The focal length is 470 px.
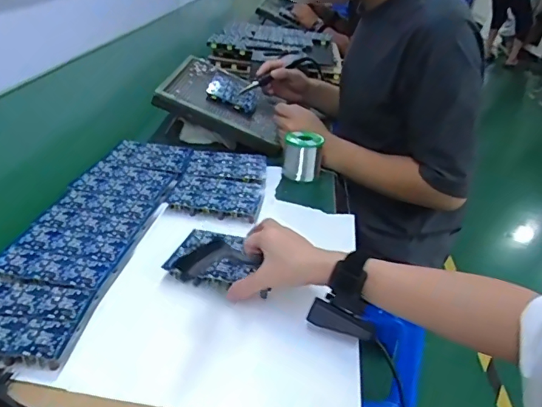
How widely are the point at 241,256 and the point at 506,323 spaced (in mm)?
257

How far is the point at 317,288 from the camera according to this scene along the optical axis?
51.7 centimetres

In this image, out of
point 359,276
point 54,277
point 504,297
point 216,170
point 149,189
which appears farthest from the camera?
point 216,170

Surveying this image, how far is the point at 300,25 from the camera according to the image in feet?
6.786

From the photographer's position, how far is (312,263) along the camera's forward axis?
0.485m

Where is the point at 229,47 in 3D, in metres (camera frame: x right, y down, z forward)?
(-0.130, -0.490, 1.484)

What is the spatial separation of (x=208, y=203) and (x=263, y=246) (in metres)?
0.193

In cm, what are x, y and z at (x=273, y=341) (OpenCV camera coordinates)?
(0.3, 15.1, 51.8)

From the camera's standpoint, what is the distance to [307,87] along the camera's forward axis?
107.3 centimetres

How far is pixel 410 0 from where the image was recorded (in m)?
0.788

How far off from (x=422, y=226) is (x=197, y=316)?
0.507 metres

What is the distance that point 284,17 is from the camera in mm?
2081

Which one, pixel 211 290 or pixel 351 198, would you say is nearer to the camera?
pixel 211 290

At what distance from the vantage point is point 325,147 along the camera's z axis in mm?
872

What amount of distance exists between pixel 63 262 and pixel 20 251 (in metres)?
0.057

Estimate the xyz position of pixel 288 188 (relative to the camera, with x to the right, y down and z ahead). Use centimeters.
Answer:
(3.0, -2.5, 79.6)

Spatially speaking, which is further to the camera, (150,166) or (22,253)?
(150,166)

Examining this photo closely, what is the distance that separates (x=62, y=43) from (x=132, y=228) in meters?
1.533

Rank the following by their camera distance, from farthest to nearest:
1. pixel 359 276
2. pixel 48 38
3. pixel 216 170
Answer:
1. pixel 48 38
2. pixel 216 170
3. pixel 359 276

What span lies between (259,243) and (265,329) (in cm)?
9.5

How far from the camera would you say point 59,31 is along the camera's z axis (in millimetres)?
1835

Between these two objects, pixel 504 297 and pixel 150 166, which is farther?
pixel 150 166

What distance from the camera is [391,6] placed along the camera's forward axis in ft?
2.688
